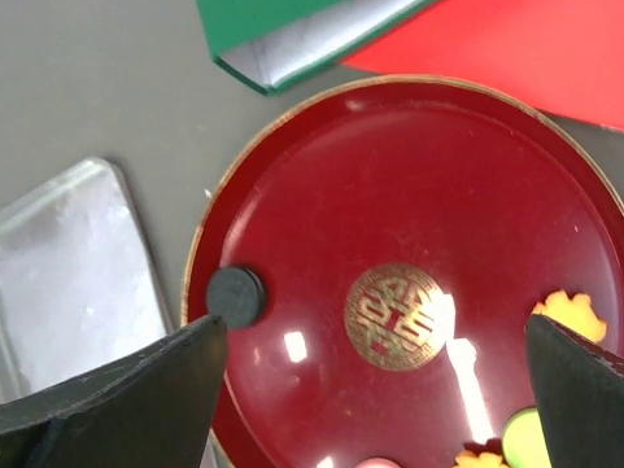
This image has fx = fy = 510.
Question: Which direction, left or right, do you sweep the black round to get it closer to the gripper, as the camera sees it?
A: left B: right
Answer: B: right

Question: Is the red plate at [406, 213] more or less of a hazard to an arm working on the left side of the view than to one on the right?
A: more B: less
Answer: B: less

